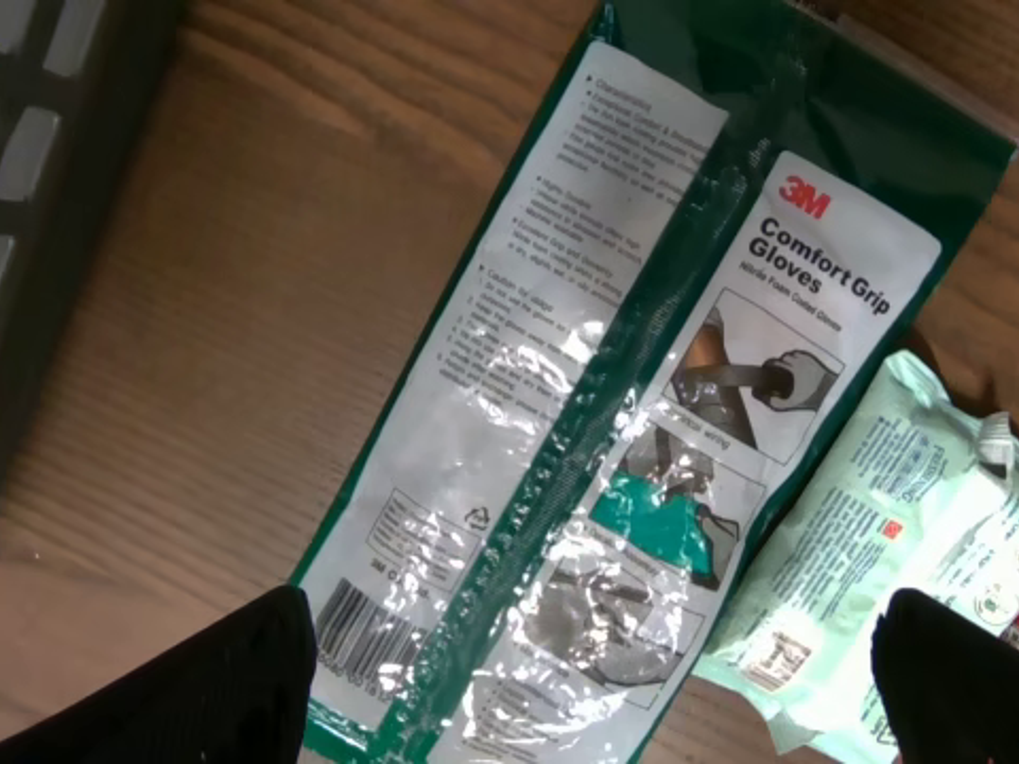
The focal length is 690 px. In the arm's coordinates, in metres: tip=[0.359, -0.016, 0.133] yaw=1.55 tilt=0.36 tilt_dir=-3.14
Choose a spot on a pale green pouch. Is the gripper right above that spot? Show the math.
Pale green pouch: at (930, 512)
Where the gripper would land: (590, 448)
Gap right in the picture ≈ 0.106 m
Gap up in the picture ≈ -0.017 m
Picture right, in the arm's axes = (cos(yaw), sin(yaw)) = (cos(1.55), sin(1.55)) = (0.021, 1.000)
Picture up, in the arm's axes = (-sin(yaw), cos(yaw)) = (-1.000, 0.021)
Move = gap right · picture right + gap up · picture up = 0.106 · (0.021, 1.000) + (-0.017) · (-1.000, 0.021) = (0.019, 0.106) m
Goal = tip + move = (0.359, -0.016) + (0.019, 0.106) = (0.378, 0.090) m
Distance to move = √(0.019² + 0.106²) = 0.108 m
Lined up (within 0.02 m)? 0.108 ≥ 0.02, so no
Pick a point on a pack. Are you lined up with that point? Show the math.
Pack: at (741, 198)
Where the gripper would land: (590, 448)
Gap right in the picture ≈ 0.046 m
Gap up in the picture ≈ 0.079 m
Picture right, in the arm's axes = (cos(yaw), sin(yaw)) = (cos(1.55), sin(1.55)) = (0.021, 1.000)
Picture up, in the arm's axes = (-sin(yaw), cos(yaw)) = (-1.000, 0.021)
Move = gap right · picture right + gap up · picture up = 0.046 · (0.021, 1.000) + 0.079 · (-1.000, 0.021) = (-0.078, 0.048) m
Goal = tip + move = (0.359, -0.016) + (-0.078, 0.048) = (0.281, 0.032) m
Distance to move = √((-0.078)² + 0.048²) = 0.092 m
Lined up (within 0.02 m)? 0.092 ≥ 0.02, so no
